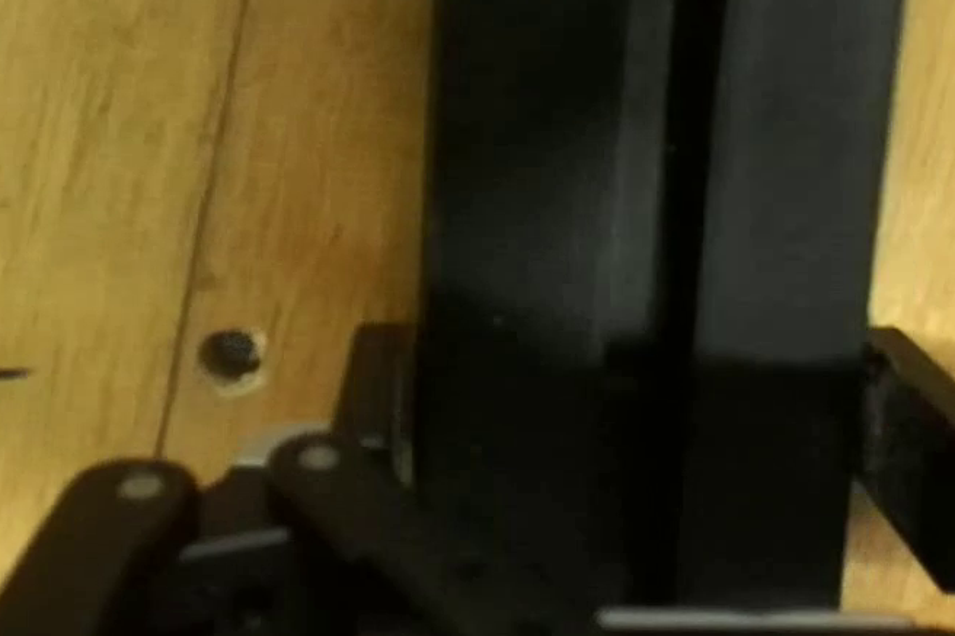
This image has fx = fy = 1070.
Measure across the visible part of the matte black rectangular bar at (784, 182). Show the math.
Actual span ≈ 2.4 cm
Endpoints: (707, 175), (878, 192)
Span in pixels = √((878 - 707)² + (192 - 175)²) = 172 px
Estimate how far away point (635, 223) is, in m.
0.151
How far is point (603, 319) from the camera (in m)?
0.145
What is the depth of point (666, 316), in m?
0.152
